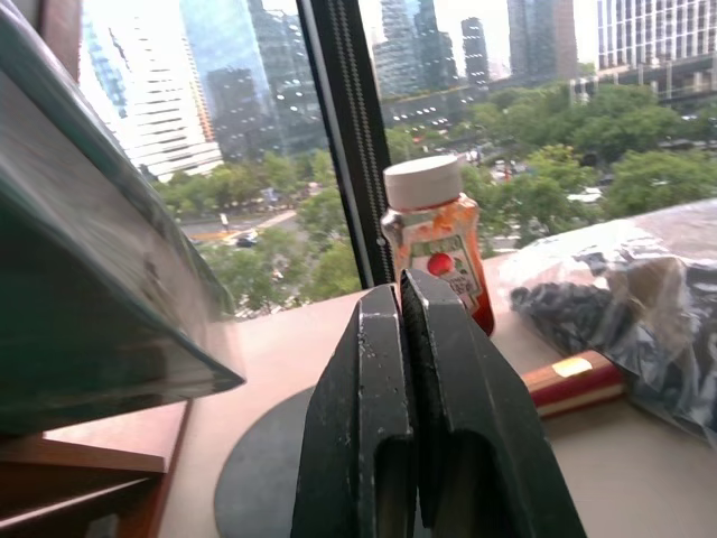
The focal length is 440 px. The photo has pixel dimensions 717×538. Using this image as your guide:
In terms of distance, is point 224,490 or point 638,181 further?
point 638,181

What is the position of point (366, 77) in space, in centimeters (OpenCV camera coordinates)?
(1.3, -30.9, 70.5)

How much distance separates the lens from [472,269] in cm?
31.6

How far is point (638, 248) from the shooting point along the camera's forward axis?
0.292 metres

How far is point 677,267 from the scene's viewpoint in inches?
9.54

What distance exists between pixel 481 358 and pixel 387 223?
255 millimetres

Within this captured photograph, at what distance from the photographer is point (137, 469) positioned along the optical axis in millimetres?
242

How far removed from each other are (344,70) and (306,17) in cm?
9.7

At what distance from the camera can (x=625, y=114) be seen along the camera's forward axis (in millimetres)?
809

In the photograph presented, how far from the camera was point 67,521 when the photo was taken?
8.92 inches

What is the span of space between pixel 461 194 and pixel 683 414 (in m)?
0.178

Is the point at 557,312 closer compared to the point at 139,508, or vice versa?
the point at 139,508

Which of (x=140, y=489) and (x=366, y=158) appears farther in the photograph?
(x=366, y=158)

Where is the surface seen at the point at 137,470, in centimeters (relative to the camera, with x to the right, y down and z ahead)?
(-12.3, 11.1, 24.2)

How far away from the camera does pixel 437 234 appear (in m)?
0.299

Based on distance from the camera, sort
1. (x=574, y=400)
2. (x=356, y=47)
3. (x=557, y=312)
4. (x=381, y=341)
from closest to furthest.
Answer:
(x=381, y=341), (x=574, y=400), (x=557, y=312), (x=356, y=47)

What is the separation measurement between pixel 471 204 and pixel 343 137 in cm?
46.7

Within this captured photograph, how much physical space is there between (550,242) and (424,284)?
0.336 metres

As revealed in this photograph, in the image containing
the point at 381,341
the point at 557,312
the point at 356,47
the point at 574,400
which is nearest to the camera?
the point at 381,341

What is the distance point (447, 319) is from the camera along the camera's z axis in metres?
0.075

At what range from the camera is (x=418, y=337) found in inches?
2.97

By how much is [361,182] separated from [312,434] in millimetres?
720

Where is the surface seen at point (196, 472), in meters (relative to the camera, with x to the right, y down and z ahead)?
(-0.100, 0.125, 0.270)
